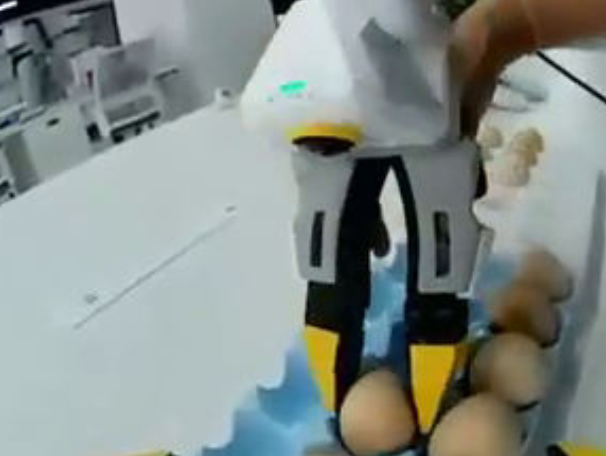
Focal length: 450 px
1. In the actual world, the surface at (43, 363) is how far from the surface at (176, 323)? Reply in plain English.
The segment joining the surface at (43, 363) and the surface at (176, 323) has a length of 0.132 m.
2. Camera distance of the surface at (85, 128)? Reply in plain English.
The depth of the surface at (85, 128) is 2.348 m.
3. Pick the nearer of the surface at (176, 323) and the surface at (541, 213). Reply in plain English.
In this photo, of the surface at (176, 323) and the surface at (541, 213), the one closer to the camera is the surface at (176, 323).
4. Camera-to-surface at (143, 18) range? Reply in plain English.
In this image, the depth of the surface at (143, 18) is roughly 2.987 m.
5. Am I right that the surface at (602, 79) is closer to the camera than the surface at (255, 221), or not? (yes/no)
No
6. What's the distance from my viewpoint to the surface at (43, 363)? Reply in plain English.
In camera coordinates, the surface at (43, 363) has a depth of 0.333 m.
7. Please determine how far apart the surface at (602, 79) and the surface at (143, 18) are. Reply in plain English.
The surface at (602, 79) and the surface at (143, 18) sit about 3.092 m from each other.
